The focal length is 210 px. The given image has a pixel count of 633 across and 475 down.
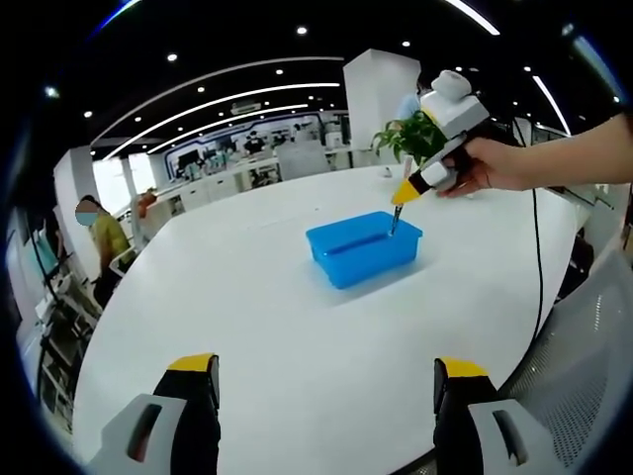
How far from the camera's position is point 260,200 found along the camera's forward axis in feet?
2.611

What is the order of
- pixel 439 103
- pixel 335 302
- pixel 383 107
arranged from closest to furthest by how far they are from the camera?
pixel 439 103
pixel 335 302
pixel 383 107

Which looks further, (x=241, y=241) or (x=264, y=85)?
(x=264, y=85)

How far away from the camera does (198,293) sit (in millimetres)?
331

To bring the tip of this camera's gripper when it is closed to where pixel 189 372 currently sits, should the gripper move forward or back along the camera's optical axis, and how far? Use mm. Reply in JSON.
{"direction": "back", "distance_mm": 45}

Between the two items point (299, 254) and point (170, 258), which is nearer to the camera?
point (299, 254)

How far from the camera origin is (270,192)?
885 millimetres

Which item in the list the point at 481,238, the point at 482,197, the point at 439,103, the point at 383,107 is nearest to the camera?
the point at 439,103

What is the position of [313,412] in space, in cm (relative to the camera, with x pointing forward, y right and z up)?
(15.9, -1.4, -14.8)

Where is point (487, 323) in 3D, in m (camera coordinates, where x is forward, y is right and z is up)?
(0.206, 0.210, -0.088)

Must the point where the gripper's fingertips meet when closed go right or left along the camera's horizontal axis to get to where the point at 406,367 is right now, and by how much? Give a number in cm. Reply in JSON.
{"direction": "right", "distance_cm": 8.0}

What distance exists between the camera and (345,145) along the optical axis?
3208mm

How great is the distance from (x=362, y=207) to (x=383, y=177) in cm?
42.5

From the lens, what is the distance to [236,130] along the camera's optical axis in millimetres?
4317

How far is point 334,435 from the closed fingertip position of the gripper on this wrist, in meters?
0.104

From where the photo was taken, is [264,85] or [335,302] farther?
[264,85]

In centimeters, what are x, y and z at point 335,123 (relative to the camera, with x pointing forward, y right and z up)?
(479.2, 20.7, 359.5)

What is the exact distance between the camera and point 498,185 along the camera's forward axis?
7.14 inches

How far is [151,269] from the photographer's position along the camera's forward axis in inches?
17.17

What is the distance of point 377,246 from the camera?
38.9 cm

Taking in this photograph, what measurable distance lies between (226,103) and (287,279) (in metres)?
5.826

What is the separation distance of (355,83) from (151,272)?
369.2 cm

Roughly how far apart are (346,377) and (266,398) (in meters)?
0.087

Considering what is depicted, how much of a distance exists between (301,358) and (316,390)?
4.4 centimetres

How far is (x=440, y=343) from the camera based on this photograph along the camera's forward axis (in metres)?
0.202

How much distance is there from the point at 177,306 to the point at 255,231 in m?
0.292

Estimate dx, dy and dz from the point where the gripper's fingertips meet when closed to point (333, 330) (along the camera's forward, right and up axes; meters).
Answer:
(0.129, 0.004, -0.031)
